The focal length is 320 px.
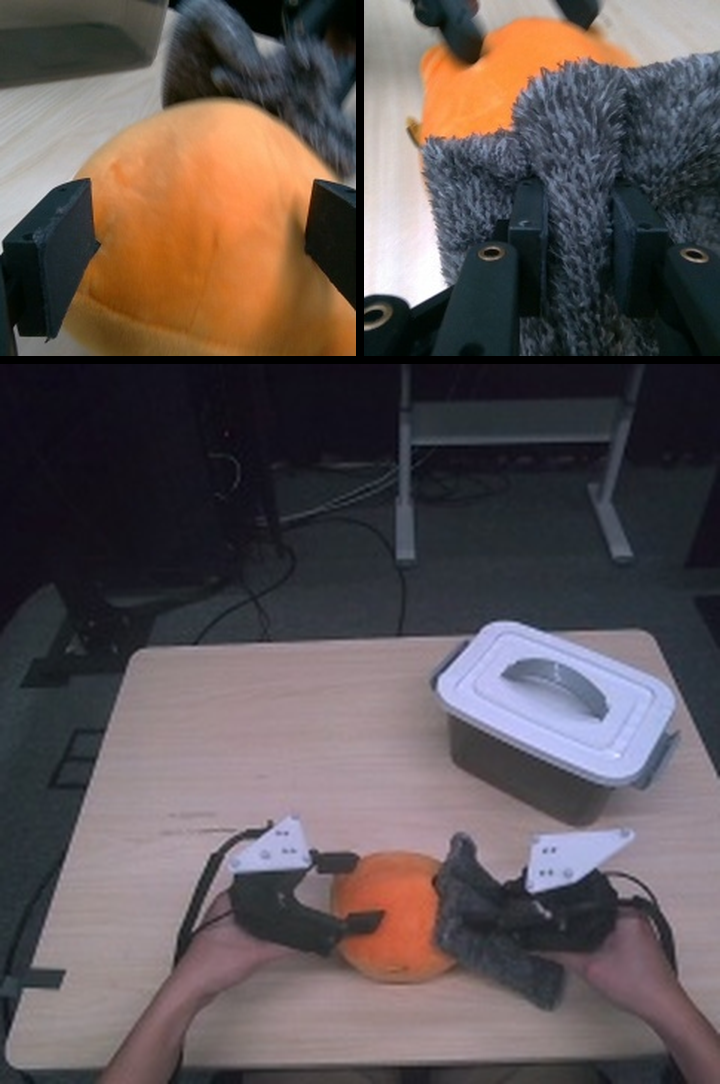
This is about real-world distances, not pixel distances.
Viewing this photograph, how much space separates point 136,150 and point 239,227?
0.131 feet

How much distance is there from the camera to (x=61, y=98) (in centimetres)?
28.3

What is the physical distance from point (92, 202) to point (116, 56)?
0.842ft

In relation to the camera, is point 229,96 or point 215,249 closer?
point 215,249

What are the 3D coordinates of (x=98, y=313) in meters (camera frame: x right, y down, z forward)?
(-0.022, 0.037, 0.087)

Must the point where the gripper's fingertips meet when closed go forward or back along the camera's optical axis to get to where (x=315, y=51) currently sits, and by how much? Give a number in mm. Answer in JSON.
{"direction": "forward", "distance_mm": 28}

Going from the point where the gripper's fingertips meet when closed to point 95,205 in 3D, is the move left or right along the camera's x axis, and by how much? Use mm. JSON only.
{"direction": "left", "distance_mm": 33}

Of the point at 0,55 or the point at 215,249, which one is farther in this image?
the point at 0,55

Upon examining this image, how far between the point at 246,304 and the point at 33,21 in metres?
0.27

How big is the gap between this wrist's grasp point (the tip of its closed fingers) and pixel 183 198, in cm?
2.6

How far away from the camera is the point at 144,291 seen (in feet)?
0.28

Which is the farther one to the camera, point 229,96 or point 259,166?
point 229,96

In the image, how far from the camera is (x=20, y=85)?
0.28 m

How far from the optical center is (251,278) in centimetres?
8.1

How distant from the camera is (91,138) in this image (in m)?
0.25

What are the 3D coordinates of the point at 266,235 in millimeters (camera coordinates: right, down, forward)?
(23, 15, 85)

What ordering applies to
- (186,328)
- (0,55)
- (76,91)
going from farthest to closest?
(76,91) → (0,55) → (186,328)

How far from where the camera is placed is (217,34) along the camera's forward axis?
0.437 feet

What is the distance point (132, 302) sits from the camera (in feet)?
0.28

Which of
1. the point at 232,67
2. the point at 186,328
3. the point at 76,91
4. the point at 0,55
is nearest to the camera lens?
the point at 186,328

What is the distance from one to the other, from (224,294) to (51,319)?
0.04 meters

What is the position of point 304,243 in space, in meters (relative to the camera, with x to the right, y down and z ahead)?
(0.035, 0.018, 0.090)

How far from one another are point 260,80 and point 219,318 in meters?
0.10

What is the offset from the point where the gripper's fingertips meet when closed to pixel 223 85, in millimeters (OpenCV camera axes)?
(12, -48, 30)

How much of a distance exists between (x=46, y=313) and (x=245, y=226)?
0.05 metres

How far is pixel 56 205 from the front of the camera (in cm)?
7.6

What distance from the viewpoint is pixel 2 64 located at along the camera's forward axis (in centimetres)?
26.5
